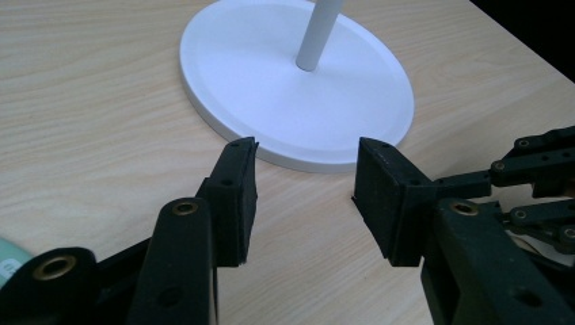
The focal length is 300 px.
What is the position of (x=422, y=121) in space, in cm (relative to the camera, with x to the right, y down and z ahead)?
(12.7, -3.9, 27.5)

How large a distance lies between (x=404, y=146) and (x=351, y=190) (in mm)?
73

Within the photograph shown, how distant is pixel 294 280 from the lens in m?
0.168

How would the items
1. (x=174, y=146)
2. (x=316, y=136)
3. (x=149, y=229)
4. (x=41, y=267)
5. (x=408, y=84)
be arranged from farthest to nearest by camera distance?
(x=408, y=84), (x=316, y=136), (x=174, y=146), (x=149, y=229), (x=41, y=267)

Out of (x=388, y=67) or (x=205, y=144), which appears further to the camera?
(x=388, y=67)

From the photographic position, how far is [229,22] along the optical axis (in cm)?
26.3

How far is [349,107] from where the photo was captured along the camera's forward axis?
24.4 centimetres

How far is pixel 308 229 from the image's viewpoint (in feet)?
0.614

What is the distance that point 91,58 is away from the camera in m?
0.216

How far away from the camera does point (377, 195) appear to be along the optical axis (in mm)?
91

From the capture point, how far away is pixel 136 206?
0.551ft

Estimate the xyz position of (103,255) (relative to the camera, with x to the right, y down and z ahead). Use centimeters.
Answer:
(-9.5, 4.8, 15.1)

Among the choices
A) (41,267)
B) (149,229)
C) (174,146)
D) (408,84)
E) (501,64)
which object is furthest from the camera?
(501,64)

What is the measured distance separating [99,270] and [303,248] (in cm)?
13.0

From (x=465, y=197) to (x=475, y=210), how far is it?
5.99 inches

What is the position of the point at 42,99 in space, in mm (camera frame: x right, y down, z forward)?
(-158, -41, 189)

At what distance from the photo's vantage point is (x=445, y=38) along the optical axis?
1.243 feet

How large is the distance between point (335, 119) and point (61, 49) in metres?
0.210

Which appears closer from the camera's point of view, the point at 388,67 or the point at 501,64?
the point at 388,67

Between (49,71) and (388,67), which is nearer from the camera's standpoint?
(49,71)

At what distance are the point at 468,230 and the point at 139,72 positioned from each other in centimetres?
23.3

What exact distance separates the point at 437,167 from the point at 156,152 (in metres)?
0.218

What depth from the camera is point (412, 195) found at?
0.077m
